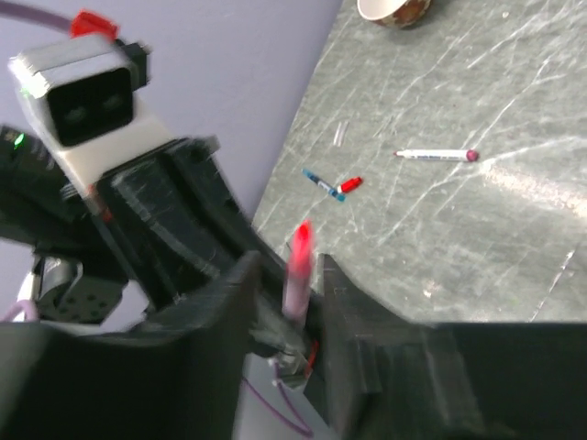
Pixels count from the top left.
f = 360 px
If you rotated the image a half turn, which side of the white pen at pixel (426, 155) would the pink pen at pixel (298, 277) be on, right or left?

right

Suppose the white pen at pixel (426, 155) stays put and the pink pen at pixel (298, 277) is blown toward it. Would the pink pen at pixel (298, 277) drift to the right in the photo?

yes

